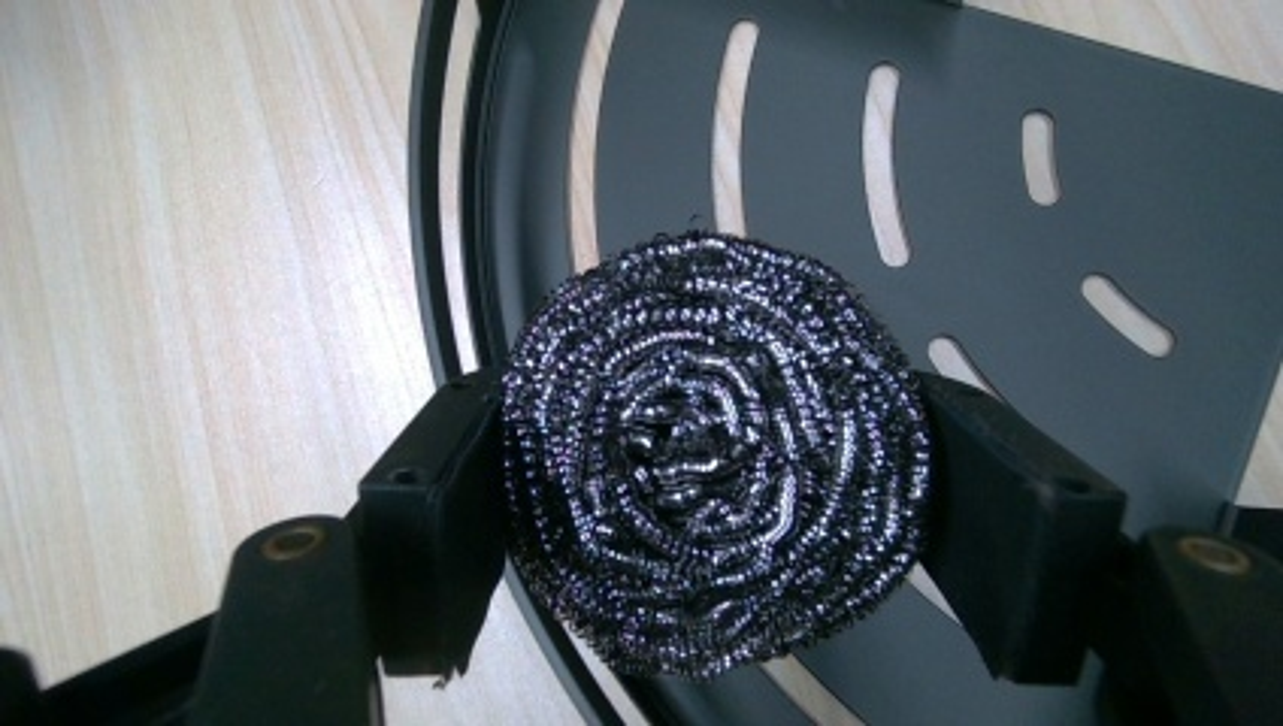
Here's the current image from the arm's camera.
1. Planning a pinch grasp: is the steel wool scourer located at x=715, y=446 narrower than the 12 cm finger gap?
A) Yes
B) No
A) Yes
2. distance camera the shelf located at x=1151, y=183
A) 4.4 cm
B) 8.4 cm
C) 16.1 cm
C) 16.1 cm
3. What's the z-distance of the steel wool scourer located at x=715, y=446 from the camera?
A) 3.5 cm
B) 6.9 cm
B) 6.9 cm
